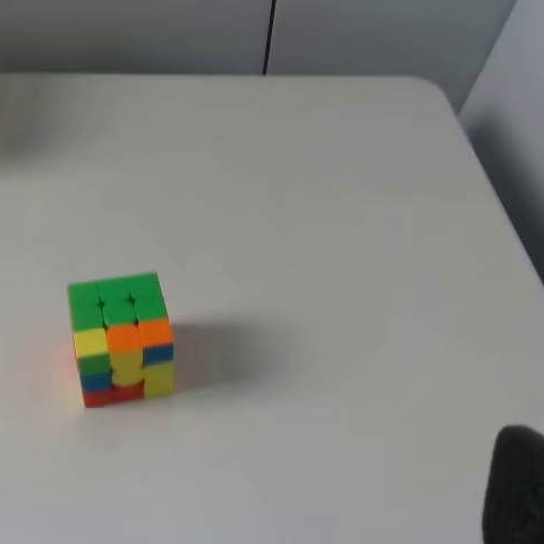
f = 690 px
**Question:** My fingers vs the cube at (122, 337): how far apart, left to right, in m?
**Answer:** left: 0.037

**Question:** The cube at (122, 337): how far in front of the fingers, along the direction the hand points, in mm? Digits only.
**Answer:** 242

